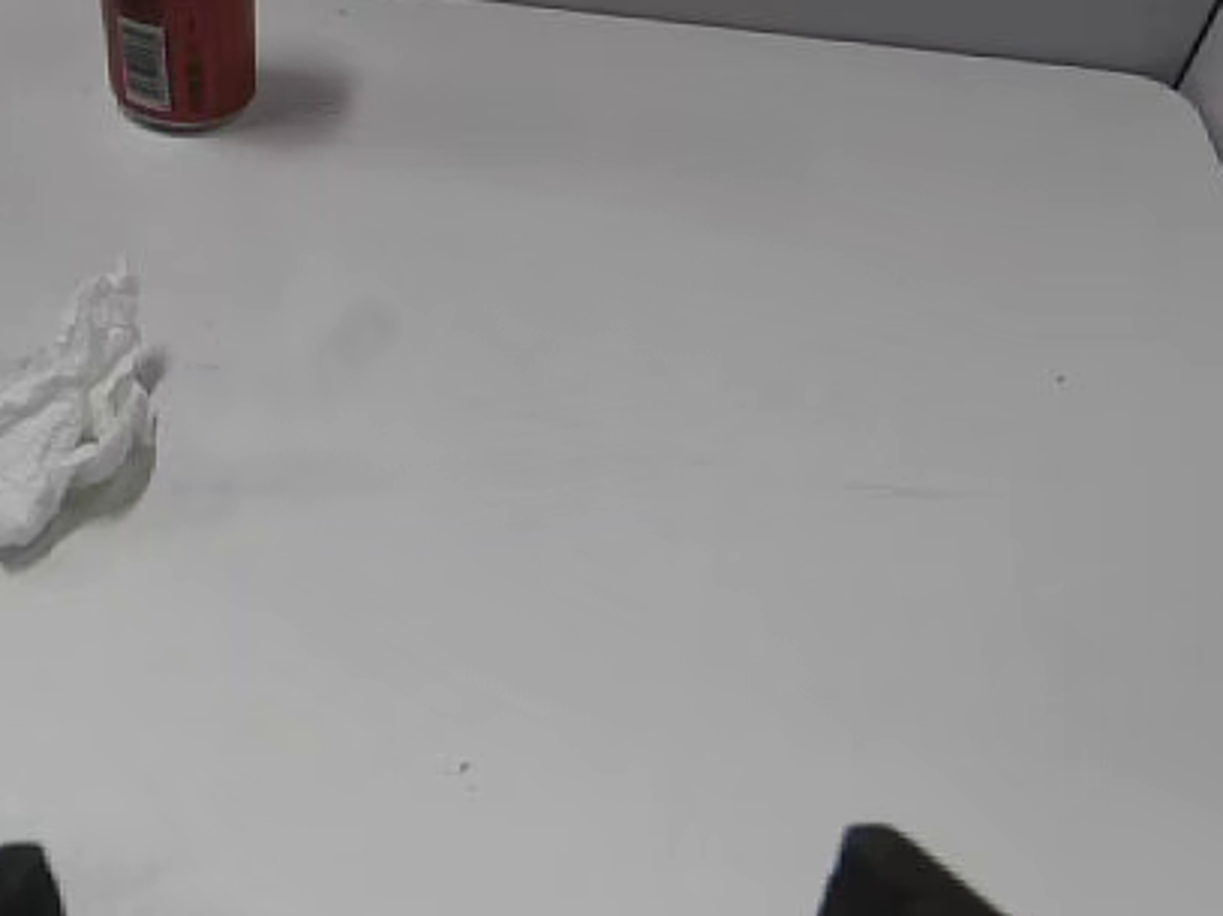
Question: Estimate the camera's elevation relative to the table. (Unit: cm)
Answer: 32.1 cm

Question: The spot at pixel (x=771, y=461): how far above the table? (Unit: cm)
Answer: 0.0 cm

